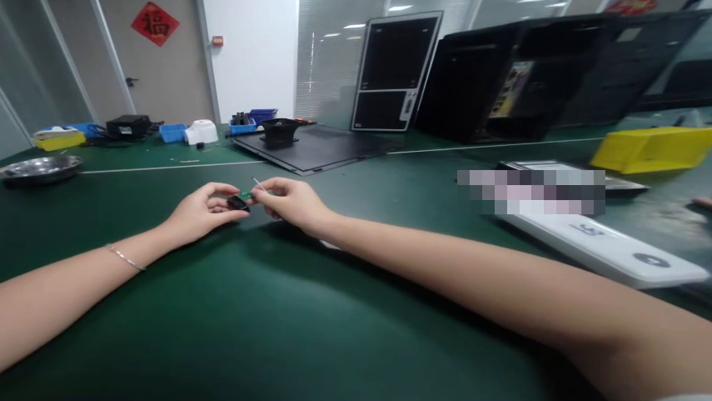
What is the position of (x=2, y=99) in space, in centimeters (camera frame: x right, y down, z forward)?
(-242.3, -94.8, 99.3)

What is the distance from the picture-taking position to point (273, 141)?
2.347 ft

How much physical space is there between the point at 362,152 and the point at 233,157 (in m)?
0.35

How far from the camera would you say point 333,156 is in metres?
0.71

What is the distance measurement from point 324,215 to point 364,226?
0.04 meters

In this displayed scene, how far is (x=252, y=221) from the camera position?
373 mm

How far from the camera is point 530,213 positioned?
1.518ft

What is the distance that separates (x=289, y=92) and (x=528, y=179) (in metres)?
2.55

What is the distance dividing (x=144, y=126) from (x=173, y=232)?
91.9 cm

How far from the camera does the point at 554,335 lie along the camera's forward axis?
0.909ft

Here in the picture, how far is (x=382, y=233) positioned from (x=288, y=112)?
276.5cm

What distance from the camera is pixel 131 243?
0.23 m

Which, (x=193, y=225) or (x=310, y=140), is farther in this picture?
(x=310, y=140)

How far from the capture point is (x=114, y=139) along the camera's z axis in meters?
0.72

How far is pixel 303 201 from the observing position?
0.33m

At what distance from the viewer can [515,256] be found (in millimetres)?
288

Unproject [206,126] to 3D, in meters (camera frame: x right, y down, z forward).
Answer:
(-0.470, -0.325, 0.751)

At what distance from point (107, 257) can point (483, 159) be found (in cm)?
80.0

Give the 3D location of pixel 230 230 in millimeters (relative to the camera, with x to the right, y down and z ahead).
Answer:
(-168, 60, 344)
